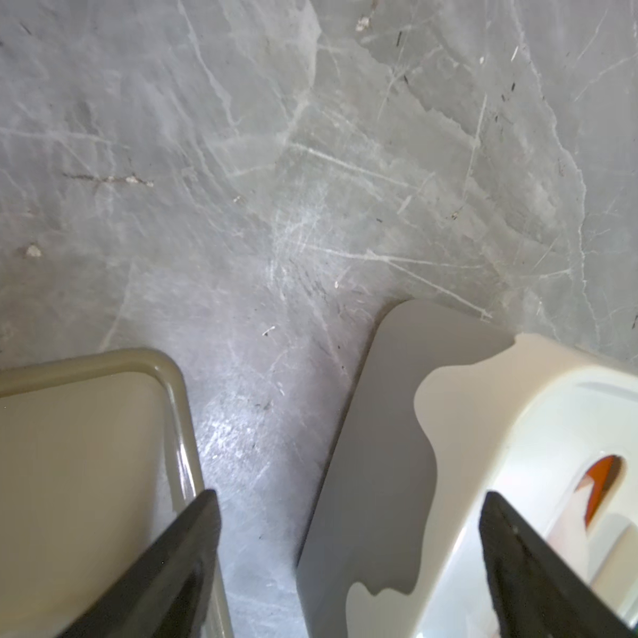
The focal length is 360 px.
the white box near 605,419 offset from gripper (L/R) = 4.1 inches to the right
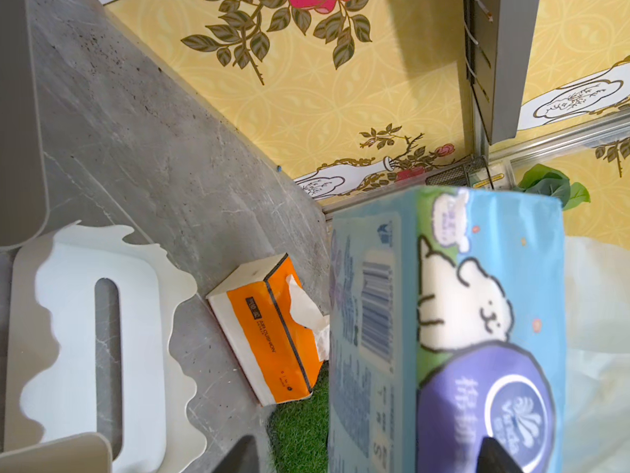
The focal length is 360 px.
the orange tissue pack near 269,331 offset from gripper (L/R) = 4.2 inches to the left
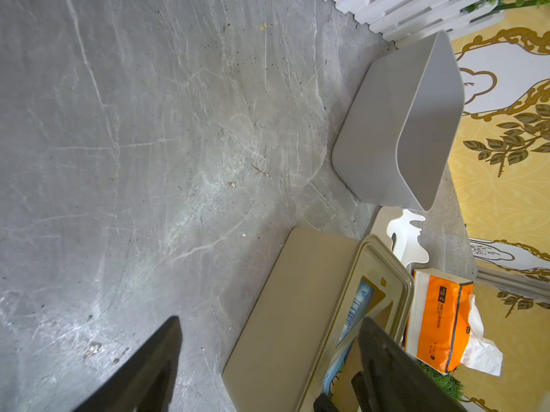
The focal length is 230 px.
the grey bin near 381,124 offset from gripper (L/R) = 5.0 inches to the right
